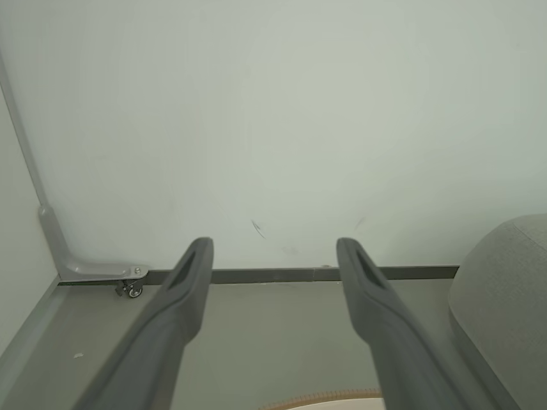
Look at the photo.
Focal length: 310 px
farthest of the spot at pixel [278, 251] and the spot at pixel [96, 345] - The spot at pixel [278, 251].
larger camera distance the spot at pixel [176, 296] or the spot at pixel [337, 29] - The spot at pixel [337, 29].
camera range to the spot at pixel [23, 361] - 62 cm.
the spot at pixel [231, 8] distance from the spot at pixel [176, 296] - 62 cm.
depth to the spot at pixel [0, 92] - 57 cm.
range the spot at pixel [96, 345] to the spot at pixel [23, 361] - 14 cm.
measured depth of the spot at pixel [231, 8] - 56 cm.
